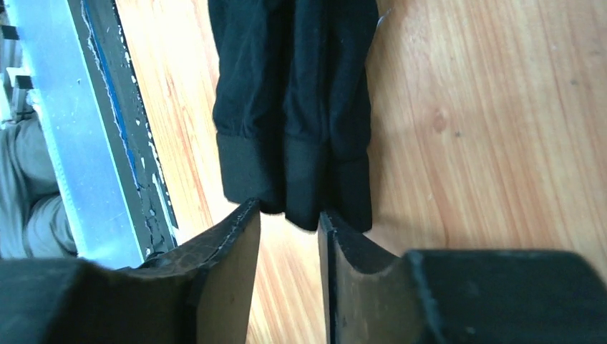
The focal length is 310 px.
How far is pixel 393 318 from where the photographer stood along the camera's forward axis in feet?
0.15

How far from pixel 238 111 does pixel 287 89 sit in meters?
0.03

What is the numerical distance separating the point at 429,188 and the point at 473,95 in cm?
3.9

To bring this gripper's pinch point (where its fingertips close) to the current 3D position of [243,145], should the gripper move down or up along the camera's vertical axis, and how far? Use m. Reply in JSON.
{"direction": "up", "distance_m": 0.029}

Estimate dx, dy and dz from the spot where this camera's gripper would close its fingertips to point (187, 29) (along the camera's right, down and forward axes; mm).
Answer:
(-76, -120, 72)

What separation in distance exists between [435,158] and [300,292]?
0.12 m

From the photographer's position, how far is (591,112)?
0.09 metres

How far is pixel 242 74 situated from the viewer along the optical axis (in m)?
0.13

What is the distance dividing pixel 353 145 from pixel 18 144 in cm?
97.8

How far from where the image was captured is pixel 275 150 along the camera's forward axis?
0.450 ft

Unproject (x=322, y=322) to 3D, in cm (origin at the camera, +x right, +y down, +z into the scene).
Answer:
(1.3, 9.2, 18.5)

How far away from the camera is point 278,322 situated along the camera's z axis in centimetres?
21.7

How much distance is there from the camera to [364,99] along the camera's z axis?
13.1 centimetres

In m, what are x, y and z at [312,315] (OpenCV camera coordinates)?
(0.007, 0.091, 0.191)

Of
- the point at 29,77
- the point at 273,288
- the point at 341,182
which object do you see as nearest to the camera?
the point at 341,182

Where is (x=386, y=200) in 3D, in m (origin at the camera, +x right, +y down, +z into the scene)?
(0.039, 0.014, 0.140)

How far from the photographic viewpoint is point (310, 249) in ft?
0.59

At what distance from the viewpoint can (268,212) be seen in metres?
0.14

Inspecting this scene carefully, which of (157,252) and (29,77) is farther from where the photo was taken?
(29,77)

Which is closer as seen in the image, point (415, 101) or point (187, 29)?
point (415, 101)

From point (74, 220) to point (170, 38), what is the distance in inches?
23.53

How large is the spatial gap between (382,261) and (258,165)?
0.257ft

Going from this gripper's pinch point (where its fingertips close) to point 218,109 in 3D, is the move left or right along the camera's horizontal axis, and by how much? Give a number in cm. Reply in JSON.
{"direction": "left", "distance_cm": 3.4}

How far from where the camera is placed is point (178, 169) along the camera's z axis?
27.5 cm

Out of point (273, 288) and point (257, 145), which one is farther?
point (273, 288)

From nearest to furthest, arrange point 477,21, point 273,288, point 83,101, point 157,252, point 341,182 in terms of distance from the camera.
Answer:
1. point 477,21
2. point 341,182
3. point 273,288
4. point 157,252
5. point 83,101

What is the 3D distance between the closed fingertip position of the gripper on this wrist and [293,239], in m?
0.05
